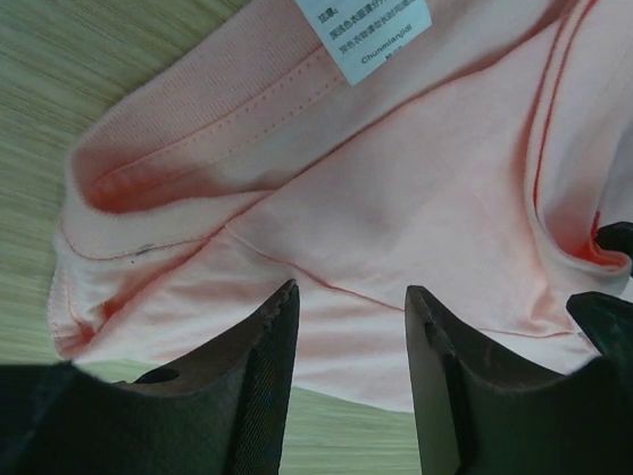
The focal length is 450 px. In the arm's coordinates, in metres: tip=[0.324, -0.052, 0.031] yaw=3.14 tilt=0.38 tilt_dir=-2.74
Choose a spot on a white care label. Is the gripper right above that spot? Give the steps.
White care label: pixel (365, 6)
Spot straight below the gripper: (339, 258)
Error right in the image ≈ 0.006 m
Error up in the image ≈ 0.085 m
Image right, in the arm's axes = (cos(yaw), sin(yaw)) = (cos(3.14), sin(3.14)) = (-1.000, 0.002)
Image up, in the arm's axes = (-sin(yaw), cos(yaw)) = (-0.002, -1.000)
Move = error right · image right + error up · image up = 0.006 · (-1.000, 0.002) + 0.085 · (-0.002, -1.000) = (-0.006, -0.085) m
Target = tip + move = (0.324, -0.052) + (-0.006, -0.085) = (0.318, -0.137) m
Distance to move = √((-0.006)² + (-0.085)²) = 0.085 m
Lined up (within 0.02 m)? 0.085 ≥ 0.02, so no
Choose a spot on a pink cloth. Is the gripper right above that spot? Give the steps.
Pink cloth: pixel (557, 102)
Spot straight below the gripper: (339, 258)
Error right in the image ≈ 0.072 m
Error up in the image ≈ 0.051 m
Image right, in the arm's axes = (cos(yaw), sin(yaw)) = (cos(3.14), sin(3.14)) = (-1.000, 0.002)
Image up, in the arm's axes = (-sin(yaw), cos(yaw)) = (-0.002, -1.000)
Move = error right · image right + error up · image up = 0.072 · (-1.000, 0.002) + 0.051 · (-0.002, -1.000) = (-0.072, -0.051) m
Target = tip + move = (0.324, -0.052) + (-0.072, -0.051) = (0.252, -0.103) m
Distance to move = √((-0.072)² + (-0.051)²) = 0.088 m
Lined up (within 0.02 m)? 0.088 ≥ 0.02, so no
